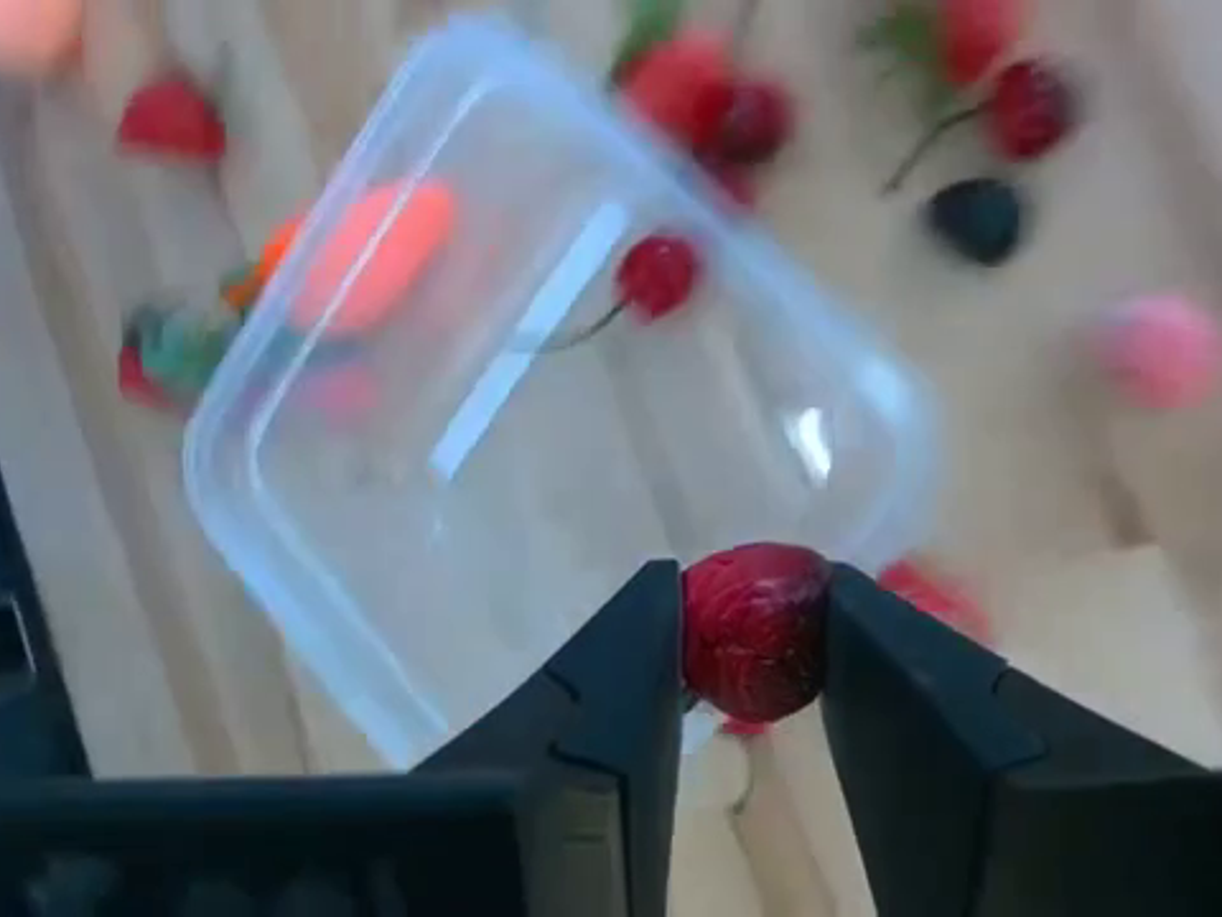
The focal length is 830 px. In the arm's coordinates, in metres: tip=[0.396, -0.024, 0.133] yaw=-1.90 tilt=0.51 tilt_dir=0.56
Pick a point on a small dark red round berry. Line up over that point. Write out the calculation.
Small dark red round berry: pixel (757, 627)
Spot straight below the gripper: (770, 601)
Error right in the picture ≈ 0.004 m
Error up in the picture ≈ 0.001 m
Picture right, in the arm's axes = (cos(yaw), sin(yaw)) = (cos(-1.90), sin(-1.90)) = (-0.323, -0.946)
Picture up, in the arm's axes = (-sin(yaw), cos(yaw)) = (0.946, -0.323)
Move = error right × picture right + error up × picture up = 0.004 × (-0.323, -0.946) + 0.001 × (0.946, -0.323) = (0.000, -0.004) m
Goal = tip + move = (0.396, -0.024) + (0.000, -0.004) = (0.396, -0.028) m
Distance to move = √(0.000² + (-0.004)²) = 0.004 m
Lined up to begin with (within 0.02 m)? 0.004 < 0.02, so yes
